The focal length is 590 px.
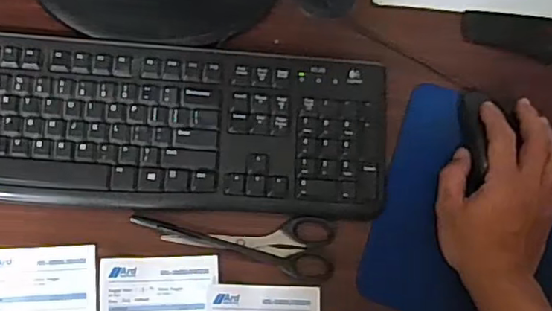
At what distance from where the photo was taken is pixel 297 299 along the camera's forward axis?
0.53 meters

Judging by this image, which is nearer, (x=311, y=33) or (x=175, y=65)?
(x=175, y=65)

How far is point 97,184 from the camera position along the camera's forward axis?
19.93 inches

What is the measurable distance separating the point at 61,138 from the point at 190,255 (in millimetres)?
154

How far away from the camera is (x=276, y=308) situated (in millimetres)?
521

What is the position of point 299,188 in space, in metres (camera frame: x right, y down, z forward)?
(0.020, 0.031, 0.537)

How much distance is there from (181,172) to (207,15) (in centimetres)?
17.4

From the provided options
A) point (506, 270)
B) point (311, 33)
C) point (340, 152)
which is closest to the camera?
point (506, 270)

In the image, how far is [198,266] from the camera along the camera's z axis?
51.7 cm

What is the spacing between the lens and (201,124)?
534 millimetres

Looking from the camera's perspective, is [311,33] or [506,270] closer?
[506,270]

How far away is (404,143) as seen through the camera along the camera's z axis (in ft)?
1.93

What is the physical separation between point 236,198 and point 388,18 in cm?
24.4

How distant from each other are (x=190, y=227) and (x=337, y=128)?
6.35 inches

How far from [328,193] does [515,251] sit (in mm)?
161

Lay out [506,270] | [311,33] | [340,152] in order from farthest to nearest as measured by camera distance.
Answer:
[311,33]
[340,152]
[506,270]

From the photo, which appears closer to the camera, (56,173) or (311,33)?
(56,173)

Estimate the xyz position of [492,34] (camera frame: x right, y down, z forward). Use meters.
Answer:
(0.210, -0.116, 0.629)

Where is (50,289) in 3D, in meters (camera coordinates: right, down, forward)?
(-0.197, 0.117, 0.491)

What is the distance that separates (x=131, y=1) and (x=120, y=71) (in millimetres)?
83

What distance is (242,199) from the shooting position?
526mm

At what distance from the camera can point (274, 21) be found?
0.60 metres

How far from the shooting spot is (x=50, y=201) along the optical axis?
50.3cm
